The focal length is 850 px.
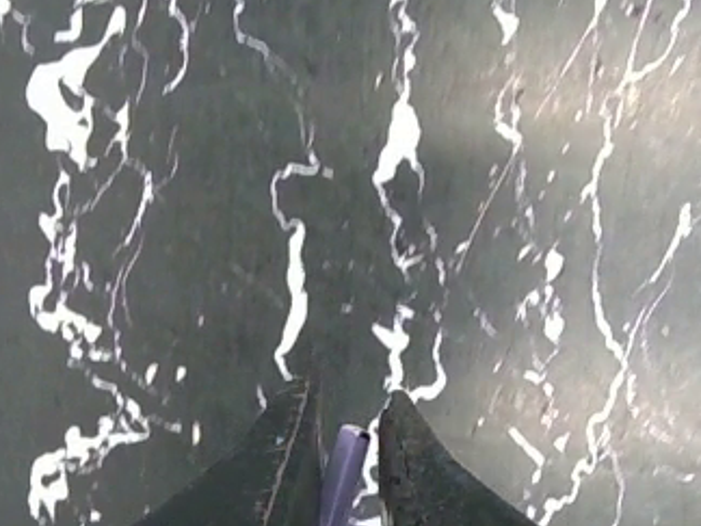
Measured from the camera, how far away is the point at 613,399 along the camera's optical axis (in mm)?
297

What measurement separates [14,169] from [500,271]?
7.29 inches

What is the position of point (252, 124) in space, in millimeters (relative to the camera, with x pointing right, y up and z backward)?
(-35, 49, -305)

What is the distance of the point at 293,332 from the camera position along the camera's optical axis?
0.313m

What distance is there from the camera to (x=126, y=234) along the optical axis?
12.52 inches

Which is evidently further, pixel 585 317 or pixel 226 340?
pixel 226 340

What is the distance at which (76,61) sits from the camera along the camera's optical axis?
12.29 inches

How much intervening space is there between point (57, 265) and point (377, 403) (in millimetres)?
132

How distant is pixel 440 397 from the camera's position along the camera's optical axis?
30.7 centimetres

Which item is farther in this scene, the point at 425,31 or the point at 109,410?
the point at 109,410

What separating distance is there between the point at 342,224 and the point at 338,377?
57 millimetres

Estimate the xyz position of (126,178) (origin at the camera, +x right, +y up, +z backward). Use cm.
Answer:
(-8.3, 3.1, -31.5)

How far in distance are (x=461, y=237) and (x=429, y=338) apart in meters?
0.038

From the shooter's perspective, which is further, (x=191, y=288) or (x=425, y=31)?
(x=191, y=288)

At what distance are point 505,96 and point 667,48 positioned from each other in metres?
0.055

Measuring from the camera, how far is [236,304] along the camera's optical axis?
315 mm

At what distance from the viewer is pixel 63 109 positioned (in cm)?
31.5

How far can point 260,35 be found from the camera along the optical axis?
0.984ft

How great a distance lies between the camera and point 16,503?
1.120 feet

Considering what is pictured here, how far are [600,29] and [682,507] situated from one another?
0.169 metres

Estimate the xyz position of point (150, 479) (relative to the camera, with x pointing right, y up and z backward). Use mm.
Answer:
(-78, -85, -330)
